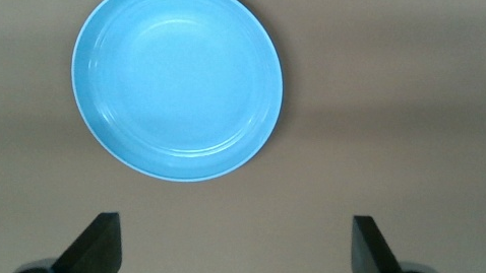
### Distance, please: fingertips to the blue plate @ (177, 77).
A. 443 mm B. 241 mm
B

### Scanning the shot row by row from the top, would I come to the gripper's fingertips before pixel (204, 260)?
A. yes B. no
A

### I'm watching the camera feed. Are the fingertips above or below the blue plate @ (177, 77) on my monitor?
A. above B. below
B

